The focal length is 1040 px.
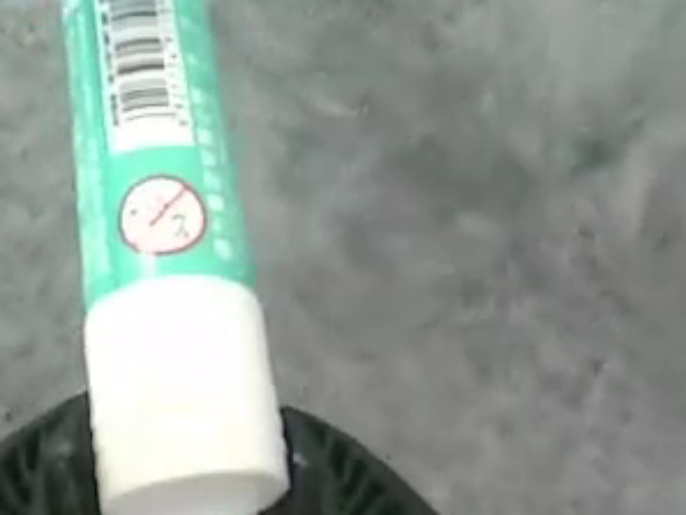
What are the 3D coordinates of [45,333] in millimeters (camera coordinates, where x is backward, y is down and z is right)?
(-222, 17, -65)

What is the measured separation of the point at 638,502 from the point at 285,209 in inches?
4.46

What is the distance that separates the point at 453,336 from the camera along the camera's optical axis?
9.42 inches

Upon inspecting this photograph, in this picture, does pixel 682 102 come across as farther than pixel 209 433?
Yes

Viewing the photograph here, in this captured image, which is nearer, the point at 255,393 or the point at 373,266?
the point at 255,393

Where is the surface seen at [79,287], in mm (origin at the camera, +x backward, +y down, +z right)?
(-221, 6, -57)

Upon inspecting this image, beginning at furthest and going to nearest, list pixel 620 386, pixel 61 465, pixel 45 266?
pixel 620 386 → pixel 45 266 → pixel 61 465

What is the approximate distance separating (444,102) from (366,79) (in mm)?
18

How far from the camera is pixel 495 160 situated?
232 millimetres

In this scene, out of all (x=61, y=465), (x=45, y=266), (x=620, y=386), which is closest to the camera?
(x=61, y=465)

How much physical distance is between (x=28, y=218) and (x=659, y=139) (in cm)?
13.9

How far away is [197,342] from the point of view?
11.9cm

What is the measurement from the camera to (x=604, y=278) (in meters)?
0.243

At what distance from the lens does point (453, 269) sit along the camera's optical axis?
0.236 m

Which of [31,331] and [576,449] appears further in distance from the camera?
[576,449]

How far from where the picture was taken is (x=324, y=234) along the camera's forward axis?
229 mm

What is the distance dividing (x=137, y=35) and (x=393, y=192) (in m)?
0.101

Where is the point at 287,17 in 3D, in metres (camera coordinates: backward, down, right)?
(-0.218, -0.050, -0.012)

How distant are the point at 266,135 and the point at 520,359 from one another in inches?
3.09

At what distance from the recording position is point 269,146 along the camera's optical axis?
223 mm

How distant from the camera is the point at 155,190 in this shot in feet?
0.417

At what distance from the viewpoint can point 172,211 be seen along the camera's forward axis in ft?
0.414

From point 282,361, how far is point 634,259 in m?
0.083
